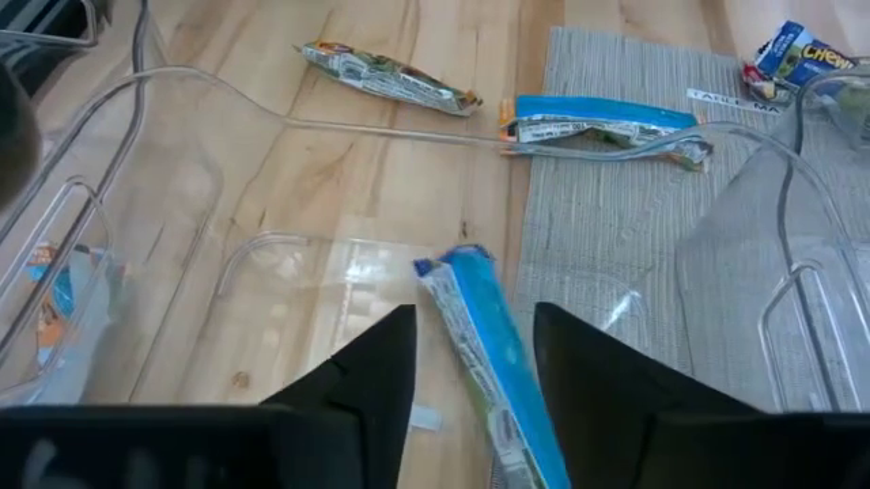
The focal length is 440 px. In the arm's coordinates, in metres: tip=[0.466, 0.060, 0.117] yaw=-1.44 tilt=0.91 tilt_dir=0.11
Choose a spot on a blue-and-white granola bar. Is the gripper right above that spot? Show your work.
Blue-and-white granola bar: at (488, 356)
Spot straight below the gripper: (454, 420)
Gap right in the image ≈ 0.014 m
Gap up in the image ≈ 0.023 m
Image right, in the arm's axes = (cos(yaw), sin(yaw)) = (cos(-1.44), sin(-1.44)) = (0.130, -0.991)
Image up, in the arm's axes = (-sin(yaw), cos(yaw)) = (0.991, 0.130)
Move = gap right · image right + gap up · image up = 0.014 · (0.130, -0.991) + 0.023 · (0.991, 0.130) = (0.025, -0.011) m
New position = tip + move = (0.466, 0.060) + (0.025, -0.011) = (0.491, 0.049) m
Distance to move = √(0.025² + (-0.011)²) = 0.027 m
Lined up (within 0.02 m)? 0.027 ≥ 0.02, so no
